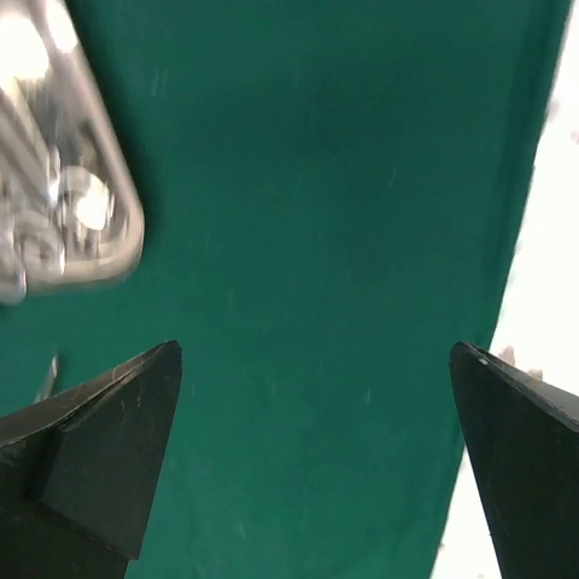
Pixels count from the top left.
Which way is the green cloth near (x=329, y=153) from the fingertips, left or right, and how far (centimeters)? Number only. Use signs: + is right. -> +0.5
How much more must the gripper move forward for its fingers to be level with the green cloth (centimeters)? Number only. -> 9.1
